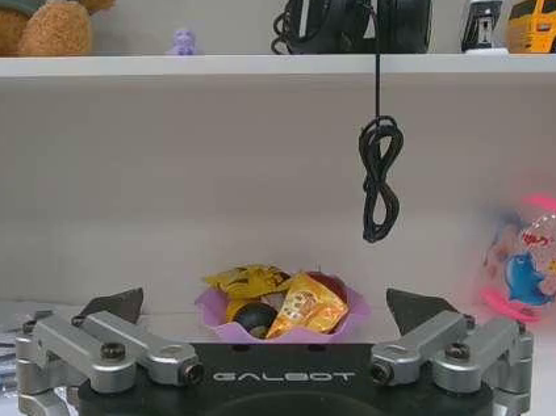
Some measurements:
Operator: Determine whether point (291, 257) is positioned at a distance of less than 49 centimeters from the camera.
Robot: no
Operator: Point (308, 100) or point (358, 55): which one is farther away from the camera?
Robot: point (308, 100)
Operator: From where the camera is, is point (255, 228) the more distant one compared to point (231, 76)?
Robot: yes
